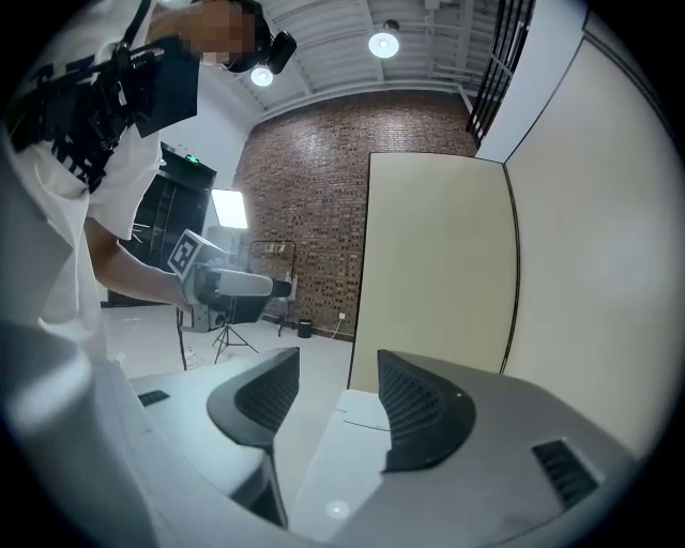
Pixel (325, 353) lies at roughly 188.8 cm from the camera.
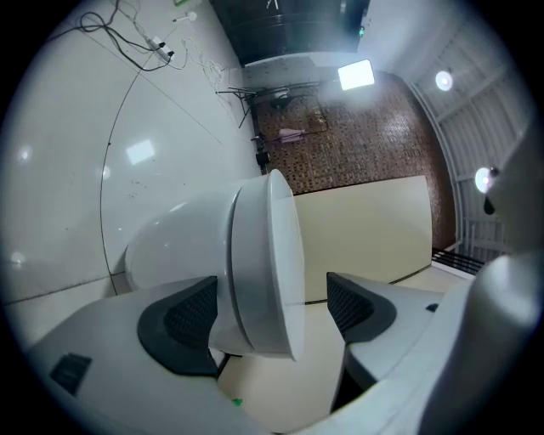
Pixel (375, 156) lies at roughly 212.1 cm from the camera.
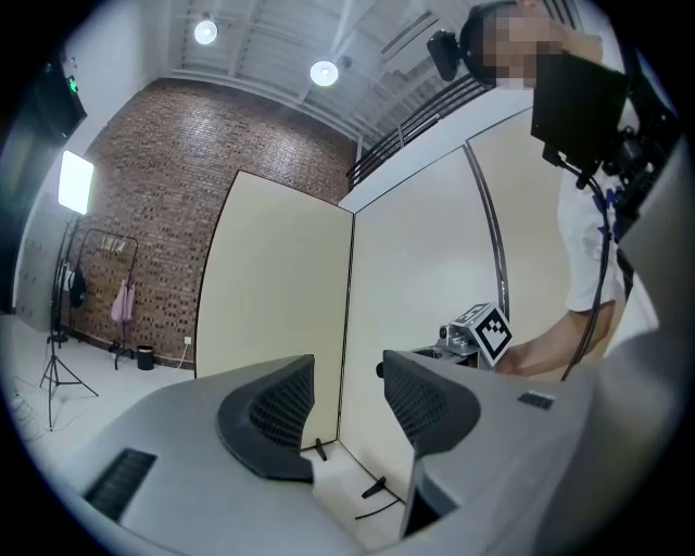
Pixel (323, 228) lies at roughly 106.6 cm from the camera.
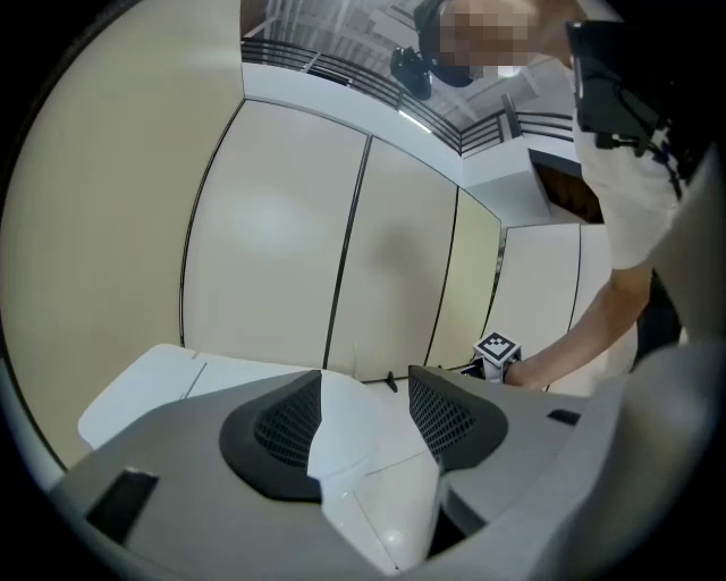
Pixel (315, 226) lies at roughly 90.7 cm from the camera.
